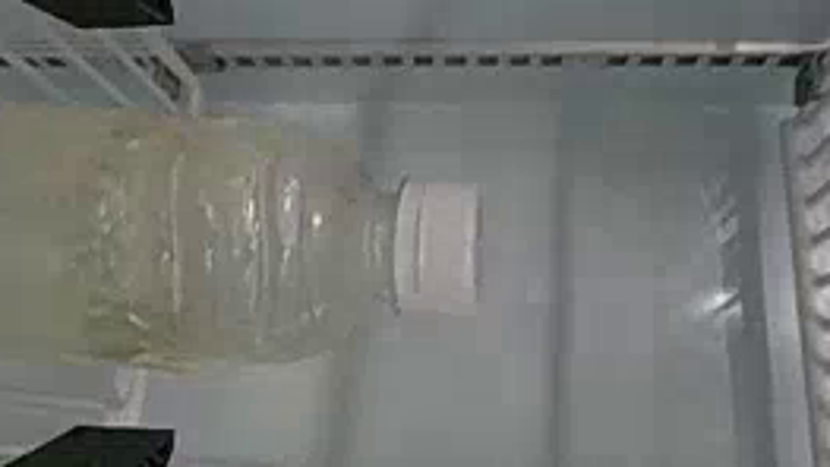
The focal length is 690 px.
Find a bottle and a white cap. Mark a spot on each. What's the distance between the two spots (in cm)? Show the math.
Bottle: pixel (80, 235), depth ≈ 13.8 cm
White cap: pixel (440, 203), depth ≈ 14.8 cm
Difference across the image ≈ 7.3 cm
Depth difference = 14.8 − 13.8 = 1.0 cm
Straight-line distance = √(difference across the image² + depth difference²) = √(7.3² + 1.0²) = 7.4 cm
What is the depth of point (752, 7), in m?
0.260
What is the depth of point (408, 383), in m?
0.305
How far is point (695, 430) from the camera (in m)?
0.283
